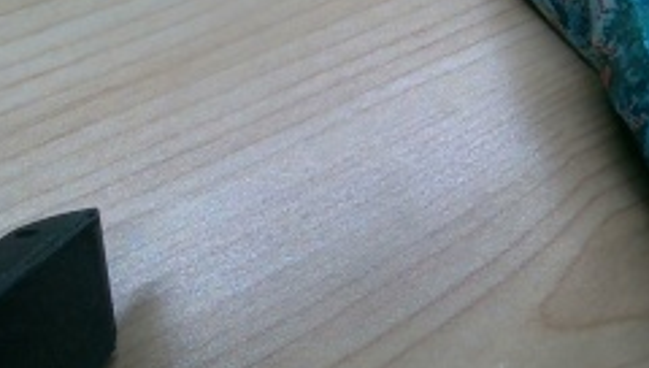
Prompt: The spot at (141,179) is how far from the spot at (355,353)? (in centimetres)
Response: About 5.1 cm.

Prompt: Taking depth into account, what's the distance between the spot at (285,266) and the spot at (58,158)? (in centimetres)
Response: Just about 4.9 cm.

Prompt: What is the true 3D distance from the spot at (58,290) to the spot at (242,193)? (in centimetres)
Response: That's roughly 4.2 cm.

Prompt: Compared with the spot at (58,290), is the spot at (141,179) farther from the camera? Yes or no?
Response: Yes.

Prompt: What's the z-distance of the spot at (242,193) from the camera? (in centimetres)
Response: It's about 10.8 cm away.

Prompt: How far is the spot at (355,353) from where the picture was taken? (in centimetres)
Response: The depth is 9.4 cm.

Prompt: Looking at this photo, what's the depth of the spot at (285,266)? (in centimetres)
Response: Roughly 10.1 cm.

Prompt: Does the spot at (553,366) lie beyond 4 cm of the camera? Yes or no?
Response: Yes.

